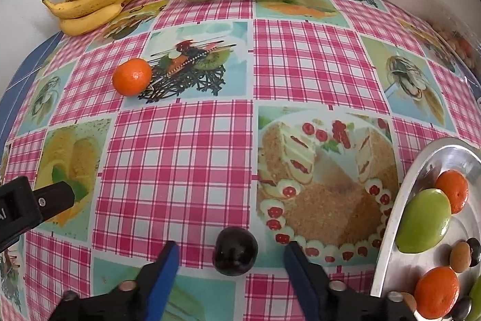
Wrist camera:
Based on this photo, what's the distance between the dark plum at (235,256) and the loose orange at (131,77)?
I get 0.158 m.
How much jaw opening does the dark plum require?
It's about 0.024 m across.
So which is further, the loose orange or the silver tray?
The loose orange is the farther one.
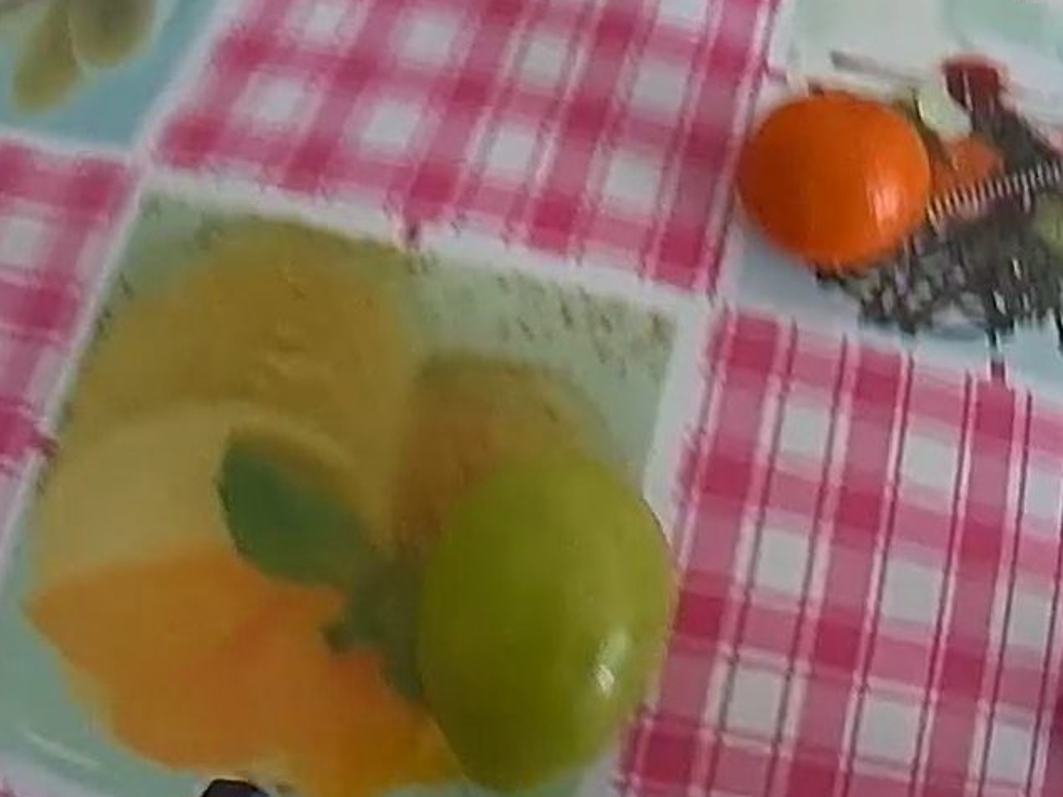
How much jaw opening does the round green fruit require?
It's about 0.045 m across.
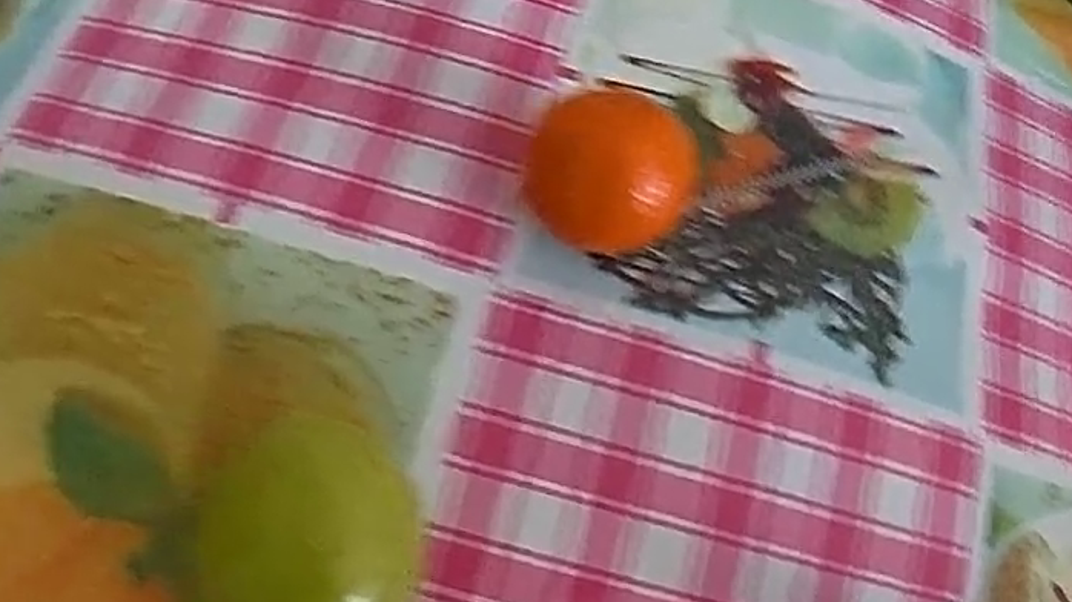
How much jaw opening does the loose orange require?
It's about 0.036 m across.
